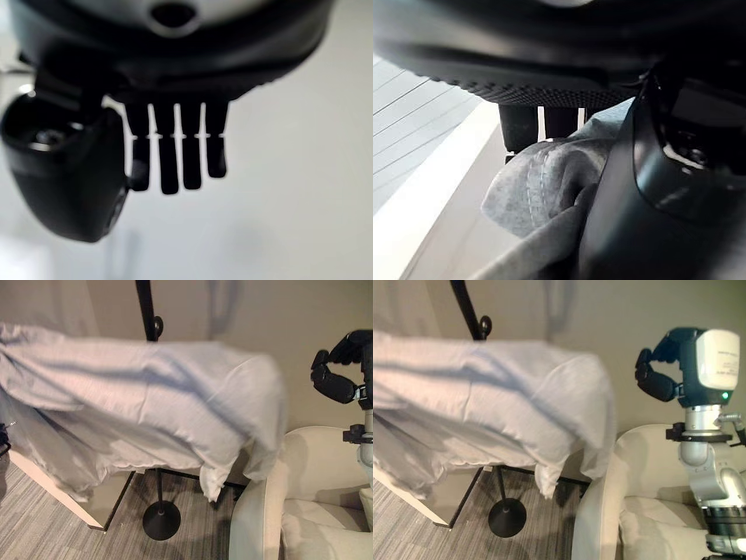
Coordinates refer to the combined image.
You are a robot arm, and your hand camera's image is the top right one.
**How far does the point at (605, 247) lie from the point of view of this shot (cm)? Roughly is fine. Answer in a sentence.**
The camera is separated from the point at (605, 247) by 6 cm.

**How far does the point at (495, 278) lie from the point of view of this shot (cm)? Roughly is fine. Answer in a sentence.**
The camera is separated from the point at (495, 278) by 7 cm.

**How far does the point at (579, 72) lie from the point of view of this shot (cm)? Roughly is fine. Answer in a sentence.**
The camera is separated from the point at (579, 72) by 6 cm.

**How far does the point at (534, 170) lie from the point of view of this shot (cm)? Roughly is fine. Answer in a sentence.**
The camera is separated from the point at (534, 170) by 11 cm.

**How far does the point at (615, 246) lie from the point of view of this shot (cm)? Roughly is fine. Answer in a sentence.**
The camera is separated from the point at (615, 246) by 6 cm.

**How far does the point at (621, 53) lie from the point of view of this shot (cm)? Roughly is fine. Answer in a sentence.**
The camera is separated from the point at (621, 53) by 6 cm.

